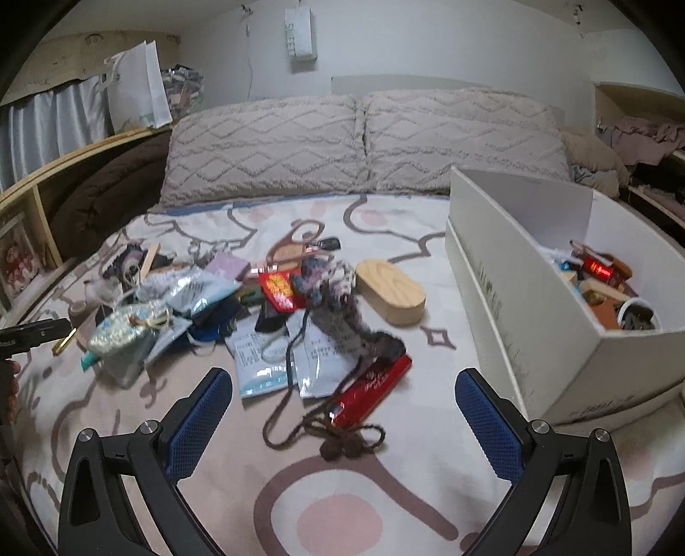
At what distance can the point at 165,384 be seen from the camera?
0.612 feet

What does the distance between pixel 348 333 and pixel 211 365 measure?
0.411 feet

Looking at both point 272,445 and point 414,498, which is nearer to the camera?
point 414,498

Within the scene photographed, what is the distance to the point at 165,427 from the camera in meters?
0.060

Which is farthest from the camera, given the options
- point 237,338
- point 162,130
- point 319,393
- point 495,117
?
point 162,130

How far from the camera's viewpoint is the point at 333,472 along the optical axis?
133mm

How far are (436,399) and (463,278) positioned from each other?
135 millimetres

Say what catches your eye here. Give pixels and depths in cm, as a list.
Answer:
- white box (505, 300): 15.6 cm
- red pack (373, 385): 17.8 cm
- bedspread (428, 492): 11.5 cm

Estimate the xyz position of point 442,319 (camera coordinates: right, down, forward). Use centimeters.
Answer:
(9.3, 2.3, 24.0)

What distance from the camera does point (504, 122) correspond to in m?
0.551

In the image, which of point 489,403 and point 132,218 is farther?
point 132,218

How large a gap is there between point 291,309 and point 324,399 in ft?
0.297

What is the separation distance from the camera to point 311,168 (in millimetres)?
628

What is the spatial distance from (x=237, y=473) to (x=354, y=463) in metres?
0.075

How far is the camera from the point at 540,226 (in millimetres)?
307

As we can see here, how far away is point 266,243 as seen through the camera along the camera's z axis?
391 millimetres

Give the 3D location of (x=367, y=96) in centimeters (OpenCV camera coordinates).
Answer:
(7.0, -63.9, 67.1)

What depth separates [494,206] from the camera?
16.8 centimetres
